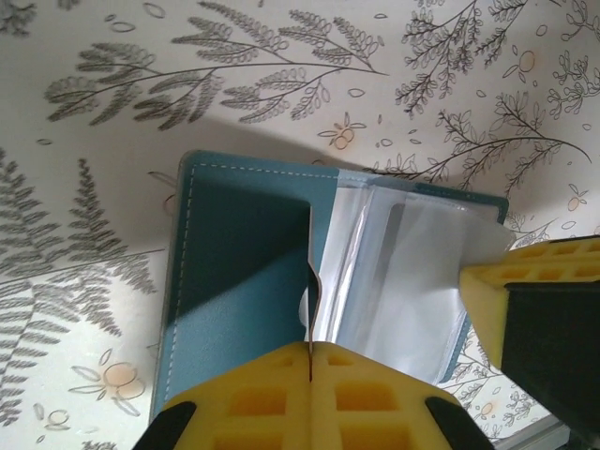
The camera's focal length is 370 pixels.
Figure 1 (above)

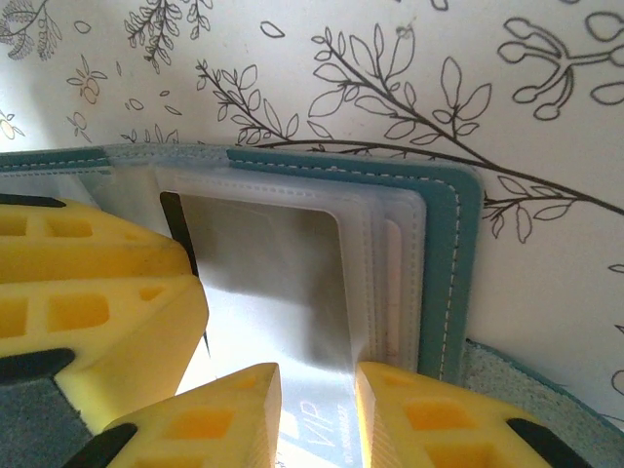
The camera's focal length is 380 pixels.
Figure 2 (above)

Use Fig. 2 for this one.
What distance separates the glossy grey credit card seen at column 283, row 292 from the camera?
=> 97 mm
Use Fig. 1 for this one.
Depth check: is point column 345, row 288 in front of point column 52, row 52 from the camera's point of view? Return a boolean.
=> false
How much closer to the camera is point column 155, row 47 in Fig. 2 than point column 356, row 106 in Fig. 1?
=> 45 mm
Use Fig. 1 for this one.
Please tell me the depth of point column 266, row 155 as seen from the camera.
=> 129 mm
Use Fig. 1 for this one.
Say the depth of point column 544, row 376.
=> 121 mm
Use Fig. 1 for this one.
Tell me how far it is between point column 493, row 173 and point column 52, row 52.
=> 177 mm
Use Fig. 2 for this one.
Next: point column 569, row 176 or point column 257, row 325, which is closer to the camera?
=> point column 569, row 176
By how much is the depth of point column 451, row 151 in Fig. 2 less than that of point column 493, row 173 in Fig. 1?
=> 104 mm
